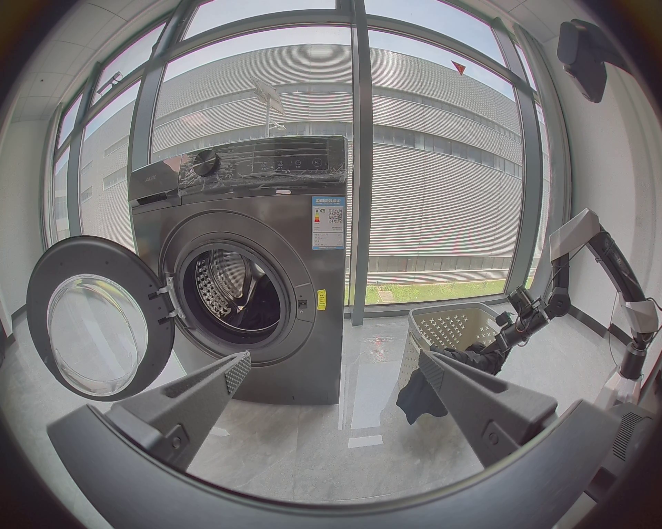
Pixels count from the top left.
The straight-line distance between the perforated steel drum at pixel (x=232, y=286) and the point at (x=451, y=148) is 144 cm.
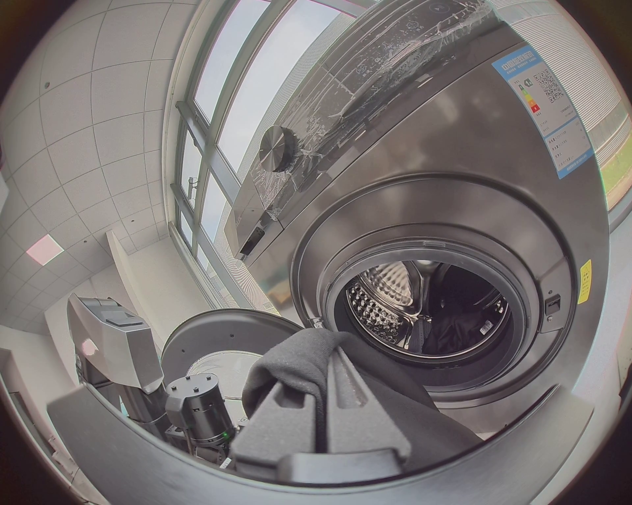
The straight-line distance between the point at (x=393, y=124) and the point at (x=398, y=301) is 55 cm.
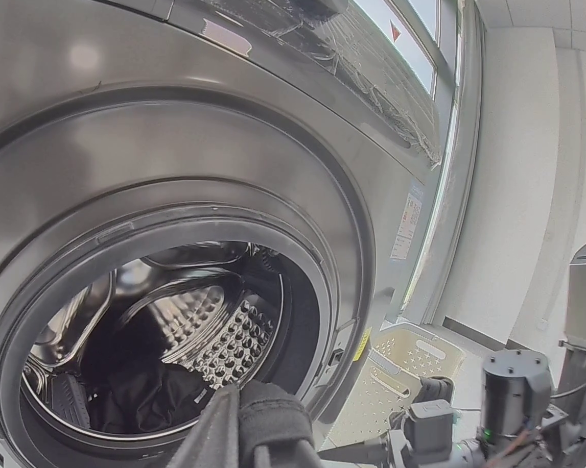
The straight-line distance between the point at (x=318, y=276) and the point at (x=176, y=213) is 15 cm.
